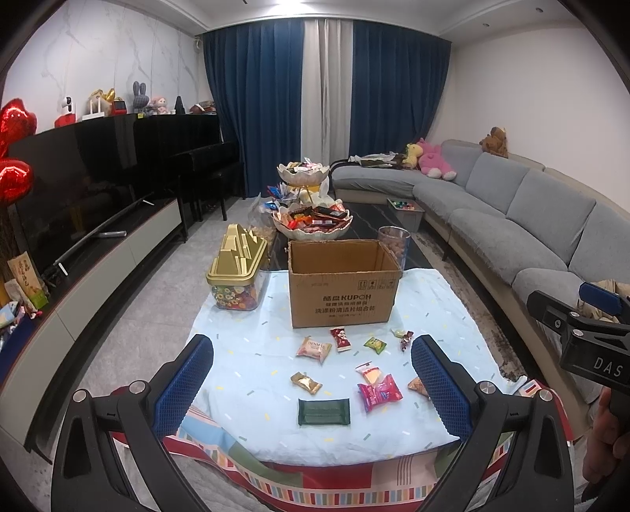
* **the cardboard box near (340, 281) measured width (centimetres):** 22.8
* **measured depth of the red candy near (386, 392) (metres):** 0.376
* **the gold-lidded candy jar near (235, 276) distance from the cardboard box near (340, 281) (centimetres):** 24.4
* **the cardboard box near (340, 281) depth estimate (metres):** 0.479
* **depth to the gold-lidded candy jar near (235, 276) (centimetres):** 54.6
